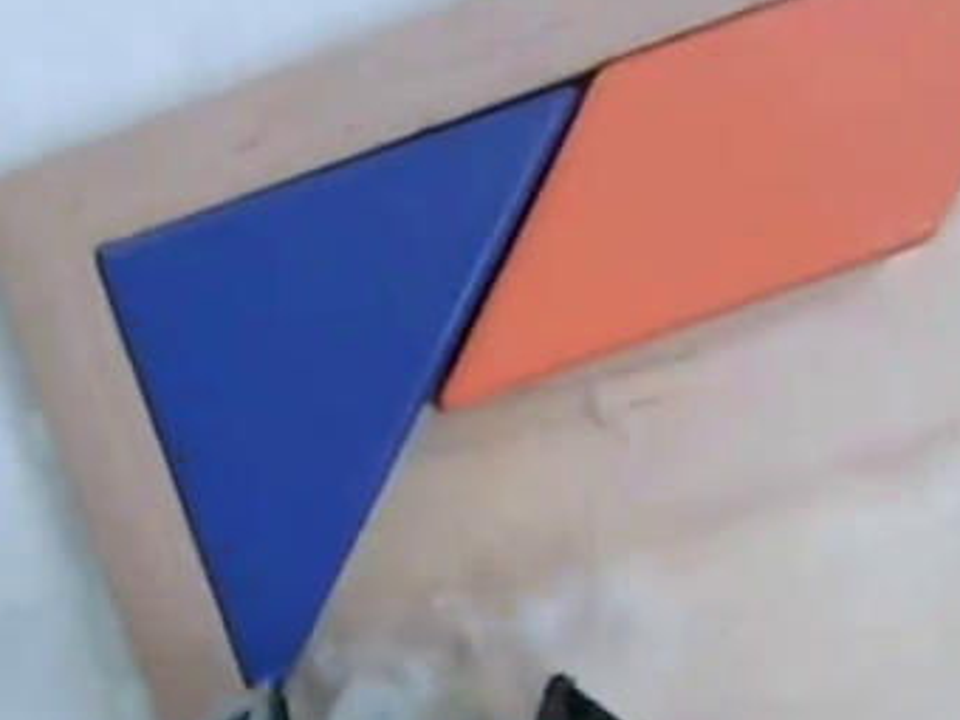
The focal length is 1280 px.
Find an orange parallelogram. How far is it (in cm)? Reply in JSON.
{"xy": [789, 142], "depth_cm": 11.3}
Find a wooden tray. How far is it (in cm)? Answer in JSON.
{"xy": [896, 537], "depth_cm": 12.4}
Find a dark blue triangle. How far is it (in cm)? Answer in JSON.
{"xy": [292, 317], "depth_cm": 11.6}
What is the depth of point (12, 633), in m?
0.129
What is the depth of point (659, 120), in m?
0.112
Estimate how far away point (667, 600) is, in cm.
12.6
